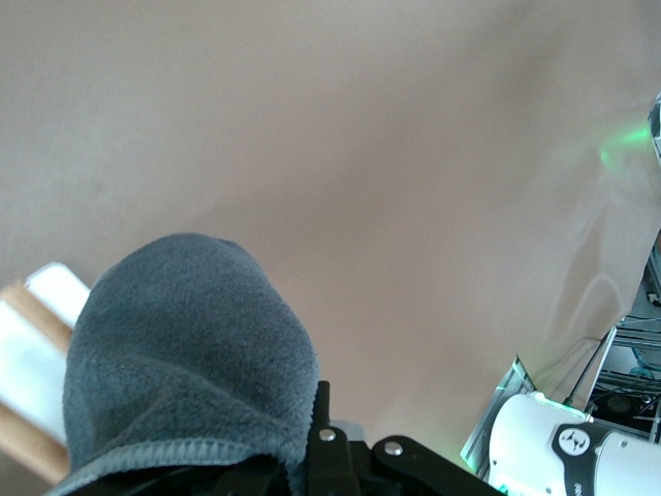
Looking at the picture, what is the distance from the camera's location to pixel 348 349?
0.471m

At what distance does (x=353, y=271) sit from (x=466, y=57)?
1.302 ft

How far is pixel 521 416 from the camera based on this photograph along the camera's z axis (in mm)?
600

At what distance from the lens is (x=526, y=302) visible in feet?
2.260

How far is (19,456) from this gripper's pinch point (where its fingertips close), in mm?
269

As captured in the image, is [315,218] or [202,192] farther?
[315,218]

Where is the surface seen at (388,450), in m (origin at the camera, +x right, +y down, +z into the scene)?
(0.015, 0.054, 0.108)

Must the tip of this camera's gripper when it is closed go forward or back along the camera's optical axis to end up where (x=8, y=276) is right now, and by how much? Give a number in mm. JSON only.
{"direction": "forward", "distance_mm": 132}

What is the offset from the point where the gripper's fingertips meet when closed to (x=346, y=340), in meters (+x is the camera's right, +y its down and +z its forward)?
(0.025, 0.041, 0.305)

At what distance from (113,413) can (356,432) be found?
0.399 metres

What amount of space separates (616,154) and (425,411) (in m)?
0.792

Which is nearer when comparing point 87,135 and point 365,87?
point 87,135

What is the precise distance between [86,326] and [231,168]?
283 mm

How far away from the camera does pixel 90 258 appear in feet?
1.069

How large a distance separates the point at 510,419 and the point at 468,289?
208 mm

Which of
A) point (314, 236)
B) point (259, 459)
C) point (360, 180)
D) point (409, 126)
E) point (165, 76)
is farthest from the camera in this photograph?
point (409, 126)

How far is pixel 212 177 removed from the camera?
1.264 feet

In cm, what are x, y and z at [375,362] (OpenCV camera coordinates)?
(5.1, 13.5, 49.3)

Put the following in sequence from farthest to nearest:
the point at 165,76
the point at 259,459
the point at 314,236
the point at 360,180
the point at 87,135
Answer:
the point at 360,180, the point at 314,236, the point at 165,76, the point at 87,135, the point at 259,459

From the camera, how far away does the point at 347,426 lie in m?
0.456

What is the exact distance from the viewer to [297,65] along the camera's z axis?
0.444m

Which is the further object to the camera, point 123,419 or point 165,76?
point 165,76

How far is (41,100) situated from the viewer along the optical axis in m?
0.311

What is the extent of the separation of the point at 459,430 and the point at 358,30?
1.846ft

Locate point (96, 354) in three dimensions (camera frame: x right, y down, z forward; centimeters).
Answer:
(-7.5, 3.2, 12.5)

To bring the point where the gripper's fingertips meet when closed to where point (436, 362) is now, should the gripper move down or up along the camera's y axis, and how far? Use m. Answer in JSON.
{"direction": "down", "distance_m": 0.090}

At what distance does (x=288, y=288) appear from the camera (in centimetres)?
42.8
